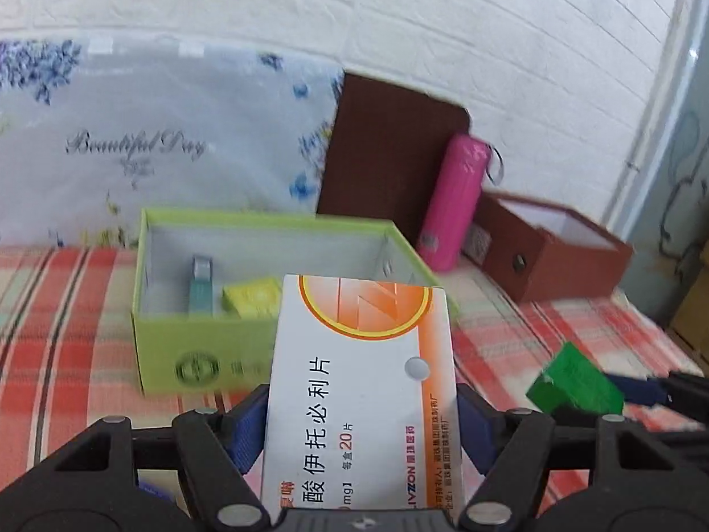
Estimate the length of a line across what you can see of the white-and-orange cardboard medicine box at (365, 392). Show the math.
Real span ≈ 6.3 cm
Edges: (268, 396), (456, 389)
Apparent span = sqrt((456 - 268)^2 + (396 - 389)^2) = 188 px
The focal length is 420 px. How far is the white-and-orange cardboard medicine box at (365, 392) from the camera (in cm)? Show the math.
Depth = focal length * real span / apparent span = 420 * 6.3 / 188 = 14.1 cm
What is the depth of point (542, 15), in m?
0.532
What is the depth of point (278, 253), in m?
0.453
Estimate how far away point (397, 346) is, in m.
0.147
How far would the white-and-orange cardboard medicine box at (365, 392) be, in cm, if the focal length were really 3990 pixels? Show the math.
Depth = focal length * real span / apparent span = 3990 * 6.3 / 188 = 133.7 cm
